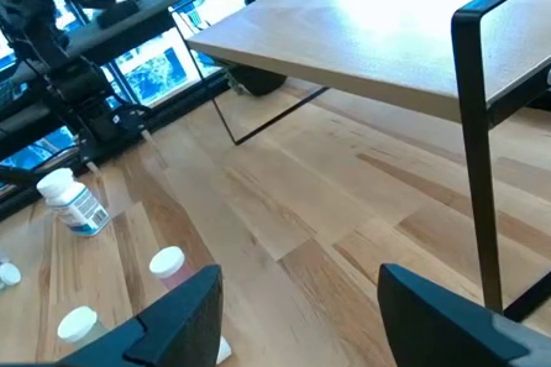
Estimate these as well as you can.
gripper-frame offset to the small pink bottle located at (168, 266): 84 mm to the left / 85 mm down / 165 mm forward
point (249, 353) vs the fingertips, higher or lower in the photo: lower
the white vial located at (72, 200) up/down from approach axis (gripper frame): 97 mm down
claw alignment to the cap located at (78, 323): 147 mm to the left / 119 mm down
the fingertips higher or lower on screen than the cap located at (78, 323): higher
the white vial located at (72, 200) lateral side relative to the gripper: left
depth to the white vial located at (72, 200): 470 mm
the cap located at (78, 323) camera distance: 284 mm
